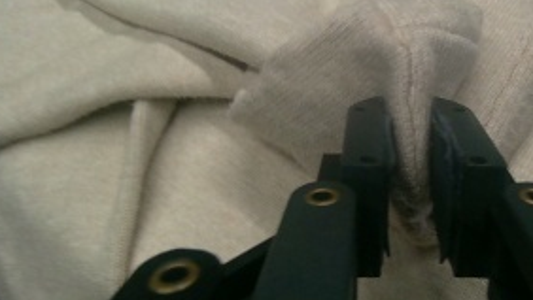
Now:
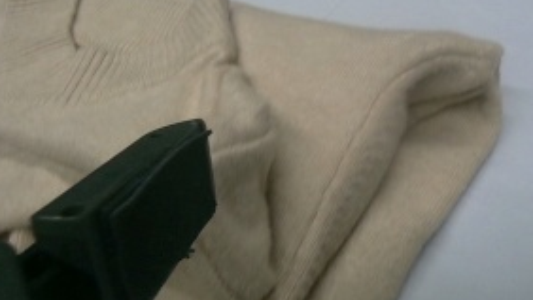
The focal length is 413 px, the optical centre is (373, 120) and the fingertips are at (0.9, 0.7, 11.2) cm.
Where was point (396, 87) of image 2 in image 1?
out of view
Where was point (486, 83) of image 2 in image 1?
out of view
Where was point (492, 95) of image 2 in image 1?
out of view
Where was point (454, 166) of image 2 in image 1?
out of view
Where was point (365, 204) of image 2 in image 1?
out of view
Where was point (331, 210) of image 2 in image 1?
[506, 119]
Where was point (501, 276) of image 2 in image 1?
out of view
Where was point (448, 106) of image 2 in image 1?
out of view
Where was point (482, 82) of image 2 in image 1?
out of view
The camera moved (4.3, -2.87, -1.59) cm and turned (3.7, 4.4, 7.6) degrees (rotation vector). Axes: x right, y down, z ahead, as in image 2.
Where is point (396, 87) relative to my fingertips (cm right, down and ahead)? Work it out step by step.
Same point in image 1: out of view, so can't triangulate
Depth ≈ 16.3 cm
Right of the camera = (x - centre x) × depth / focal length = (396 - 373) × 16.3 / 413 = 0.9 cm
Down from the camera = (y - centre y) × depth / focal length = (87 - 120) × 16.3 / 413 = -1.3 cm
Offset = (right, down, depth) - fingertips = (0.9, -1.3, 16.3) - (0.9, 0.7, 11.2) = (0.0, -2.0, 5.1) cm
Between the fingers? no
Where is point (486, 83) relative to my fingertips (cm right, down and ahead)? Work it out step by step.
Same point in image 1: out of view, so can't triangulate
Depth ≈ 18.6 cm
Right of the camera = (x - centre x) × depth / focal length = (486 - 373) × 18.6 / 413 = 5.1 cm
Down from the camera = (y - centre y) × depth / focal length = (83 - 120) × 18.6 / 413 = -1.7 cm
Offset = (right, down, depth) - fingertips = (5.1, -1.7, 18.6) - (0.9, 0.7, 11.2) = (4.2, -2.4, 7.4) cm
Between the fingers? no
